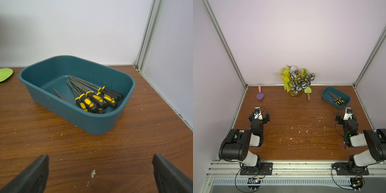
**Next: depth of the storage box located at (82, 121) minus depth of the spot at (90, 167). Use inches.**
1.2

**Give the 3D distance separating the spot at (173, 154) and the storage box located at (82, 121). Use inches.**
7.0

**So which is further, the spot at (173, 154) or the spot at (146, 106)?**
spot at (146, 106)

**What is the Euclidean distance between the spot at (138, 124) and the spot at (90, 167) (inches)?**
5.4

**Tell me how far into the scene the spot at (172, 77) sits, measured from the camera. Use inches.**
14.0

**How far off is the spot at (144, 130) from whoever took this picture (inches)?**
9.7

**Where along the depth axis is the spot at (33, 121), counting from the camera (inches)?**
9.7

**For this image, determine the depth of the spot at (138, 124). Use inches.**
10.1

